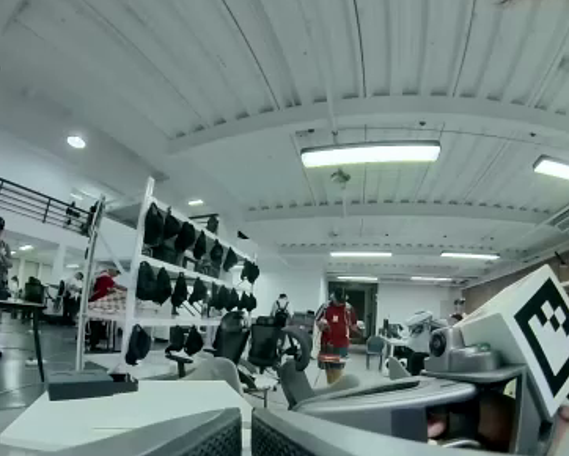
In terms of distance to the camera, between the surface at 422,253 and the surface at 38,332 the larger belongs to the surface at 422,253.
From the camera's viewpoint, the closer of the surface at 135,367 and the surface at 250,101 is the surface at 135,367.
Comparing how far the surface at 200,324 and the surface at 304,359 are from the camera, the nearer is the surface at 304,359.
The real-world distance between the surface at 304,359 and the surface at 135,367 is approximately 3.8 ft.
